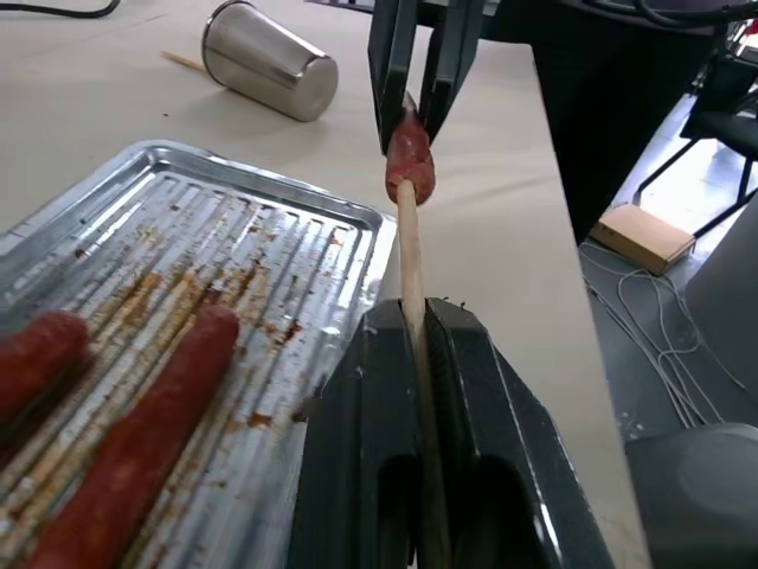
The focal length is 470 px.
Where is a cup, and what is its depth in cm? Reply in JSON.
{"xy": [264, 76], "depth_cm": 33.8}
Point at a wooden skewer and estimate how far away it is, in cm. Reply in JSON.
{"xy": [410, 255], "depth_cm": 10.7}
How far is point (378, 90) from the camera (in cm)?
14.4
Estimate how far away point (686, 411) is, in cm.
104.0
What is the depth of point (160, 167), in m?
0.25
